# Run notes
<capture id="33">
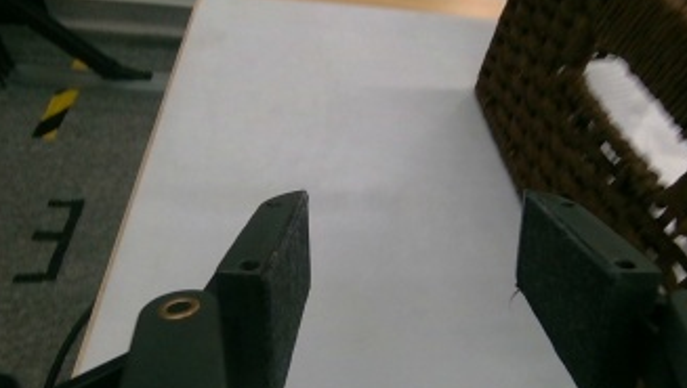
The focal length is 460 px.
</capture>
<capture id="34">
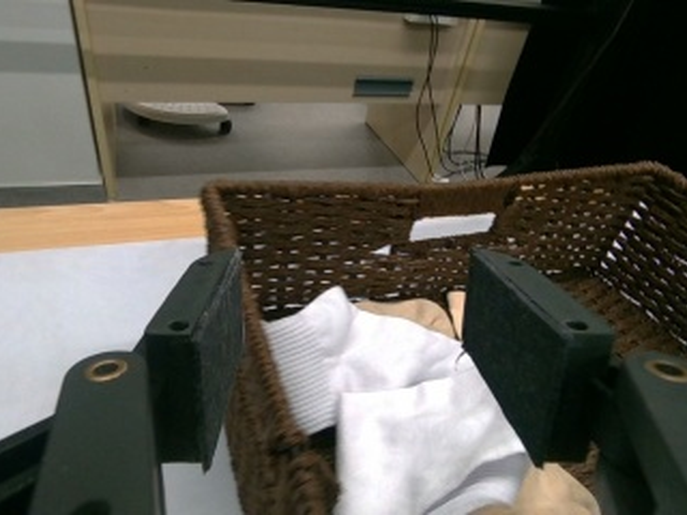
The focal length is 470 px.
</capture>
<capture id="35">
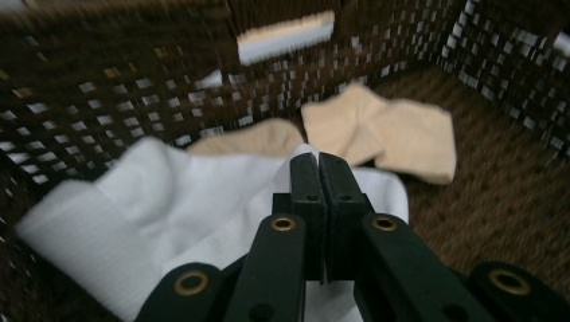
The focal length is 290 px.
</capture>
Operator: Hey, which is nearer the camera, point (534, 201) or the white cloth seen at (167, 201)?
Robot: The white cloth seen at (167, 201).
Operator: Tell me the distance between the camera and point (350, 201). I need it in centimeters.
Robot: 8.0 cm.
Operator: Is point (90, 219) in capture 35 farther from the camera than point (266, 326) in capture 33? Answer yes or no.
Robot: Yes.
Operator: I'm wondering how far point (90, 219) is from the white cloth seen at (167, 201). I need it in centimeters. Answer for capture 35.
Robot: 3.6 cm.
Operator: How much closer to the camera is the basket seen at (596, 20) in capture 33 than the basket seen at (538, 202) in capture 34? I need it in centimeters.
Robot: 19.1 cm.
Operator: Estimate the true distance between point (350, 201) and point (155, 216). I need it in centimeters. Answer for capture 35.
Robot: 11.7 cm.
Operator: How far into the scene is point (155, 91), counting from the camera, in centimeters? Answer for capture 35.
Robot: 17.7 cm.
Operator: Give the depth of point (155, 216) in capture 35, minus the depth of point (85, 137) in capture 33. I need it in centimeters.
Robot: -94.6 cm.
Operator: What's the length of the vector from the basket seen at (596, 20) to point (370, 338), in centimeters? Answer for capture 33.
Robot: 16.9 cm.
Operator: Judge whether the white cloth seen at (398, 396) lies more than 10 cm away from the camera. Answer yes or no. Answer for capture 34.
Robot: Yes.
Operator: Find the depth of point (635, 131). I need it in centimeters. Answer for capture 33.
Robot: 25.4 cm.
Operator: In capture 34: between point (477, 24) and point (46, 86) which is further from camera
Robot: Point (477, 24).
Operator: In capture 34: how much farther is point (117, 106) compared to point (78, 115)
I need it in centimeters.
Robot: 69.4 cm.
